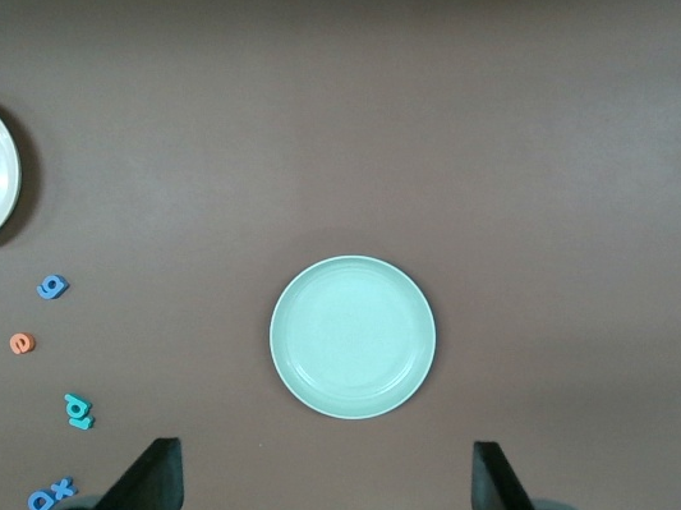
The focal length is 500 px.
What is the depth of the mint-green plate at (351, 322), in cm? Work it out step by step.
Real span ≈ 19.9 cm
Edges: (294, 279), (411, 395)
Span in the image = √((411 − 294)² + (395 − 279)²) = 165 px
Depth = focal length × real span / span in the image = 500 × 19.9 / 165 = 60.3 cm
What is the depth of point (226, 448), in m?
0.632
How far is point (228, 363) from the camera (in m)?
0.624
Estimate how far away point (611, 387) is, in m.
0.612
